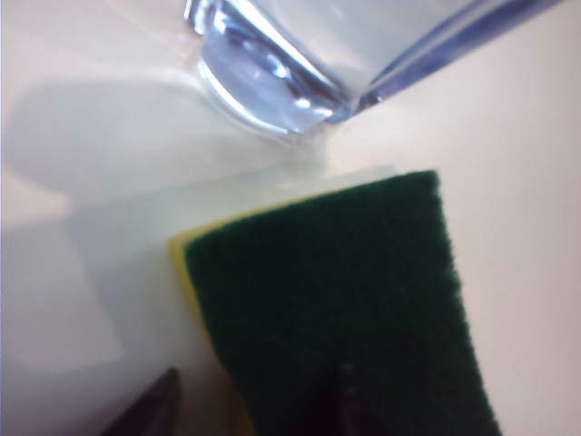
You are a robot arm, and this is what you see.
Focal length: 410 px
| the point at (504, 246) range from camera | 16.0 cm |
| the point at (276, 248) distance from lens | 9.8 cm |
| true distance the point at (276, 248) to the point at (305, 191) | 3.5 cm |
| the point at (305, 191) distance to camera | 12.9 cm |
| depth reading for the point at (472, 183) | 15.6 cm |
